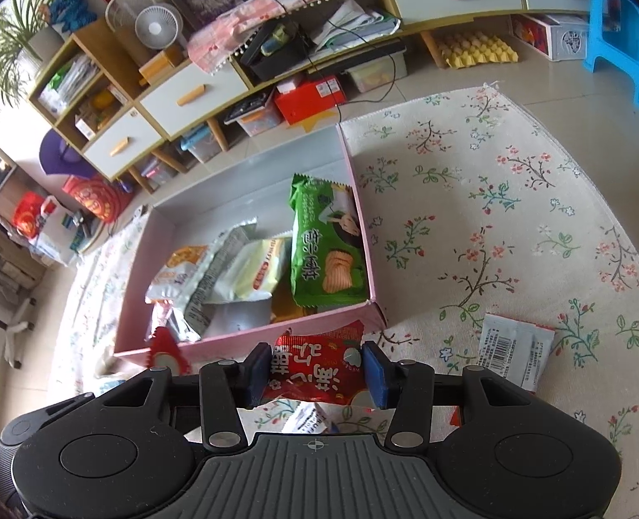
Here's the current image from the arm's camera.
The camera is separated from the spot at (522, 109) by 0.26 metres.
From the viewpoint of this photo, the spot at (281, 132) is 1.04 metres away.
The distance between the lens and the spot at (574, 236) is 0.17 metres.
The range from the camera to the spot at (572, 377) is 0.13 metres.
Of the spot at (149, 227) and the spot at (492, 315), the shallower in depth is the spot at (492, 315).
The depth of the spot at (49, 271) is 1.63 metres.
